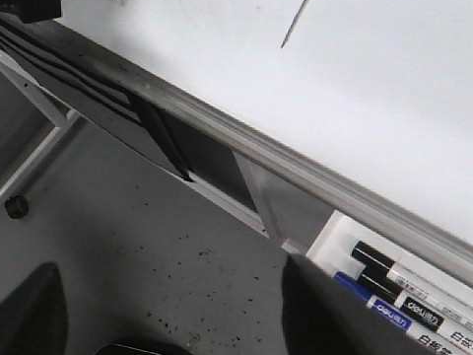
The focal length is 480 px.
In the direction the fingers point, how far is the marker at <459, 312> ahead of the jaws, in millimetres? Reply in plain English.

The marker at <459, 312> is 193 mm ahead.

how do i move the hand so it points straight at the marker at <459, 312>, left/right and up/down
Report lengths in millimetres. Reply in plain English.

214 mm right and 155 mm down, then it's aligned.

